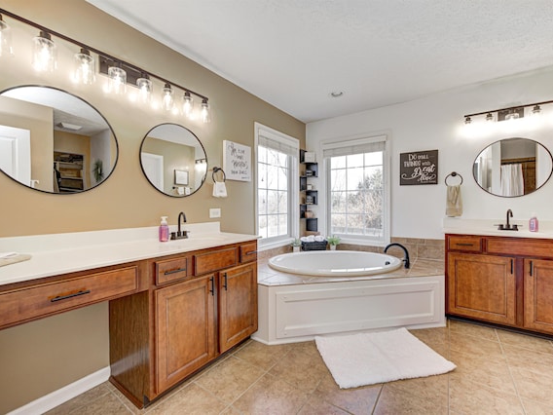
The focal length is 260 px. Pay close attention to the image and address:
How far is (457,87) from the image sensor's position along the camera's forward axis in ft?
9.46

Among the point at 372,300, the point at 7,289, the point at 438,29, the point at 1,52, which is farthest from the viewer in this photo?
the point at 372,300

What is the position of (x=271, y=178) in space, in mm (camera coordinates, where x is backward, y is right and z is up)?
(-3462, -69, 388)

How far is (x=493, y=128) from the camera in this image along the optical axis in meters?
2.78

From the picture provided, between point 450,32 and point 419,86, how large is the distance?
935 millimetres

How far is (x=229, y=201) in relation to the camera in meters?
2.70

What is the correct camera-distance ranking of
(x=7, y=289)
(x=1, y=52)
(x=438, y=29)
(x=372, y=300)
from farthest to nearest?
(x=372, y=300) → (x=438, y=29) → (x=1, y=52) → (x=7, y=289)

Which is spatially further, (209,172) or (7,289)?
(209,172)

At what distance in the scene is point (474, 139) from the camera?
9.44 feet

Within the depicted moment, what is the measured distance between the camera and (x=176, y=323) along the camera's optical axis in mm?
1611

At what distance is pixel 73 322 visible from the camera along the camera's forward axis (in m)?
1.63

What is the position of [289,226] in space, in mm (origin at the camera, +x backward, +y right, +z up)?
(-3814, 200, -282)

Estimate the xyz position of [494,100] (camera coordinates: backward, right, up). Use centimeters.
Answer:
(-277, 238, 116)

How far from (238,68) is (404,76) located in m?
1.71

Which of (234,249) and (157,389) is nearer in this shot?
(157,389)

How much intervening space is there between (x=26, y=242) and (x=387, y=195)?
11.5ft

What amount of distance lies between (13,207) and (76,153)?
44cm

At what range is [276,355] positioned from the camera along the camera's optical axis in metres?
2.05

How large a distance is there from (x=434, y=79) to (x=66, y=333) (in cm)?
382

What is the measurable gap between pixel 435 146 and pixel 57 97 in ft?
11.8

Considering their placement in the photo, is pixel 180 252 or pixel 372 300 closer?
pixel 180 252

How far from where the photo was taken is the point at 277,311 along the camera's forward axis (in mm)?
2213

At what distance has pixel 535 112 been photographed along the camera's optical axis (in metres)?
2.53
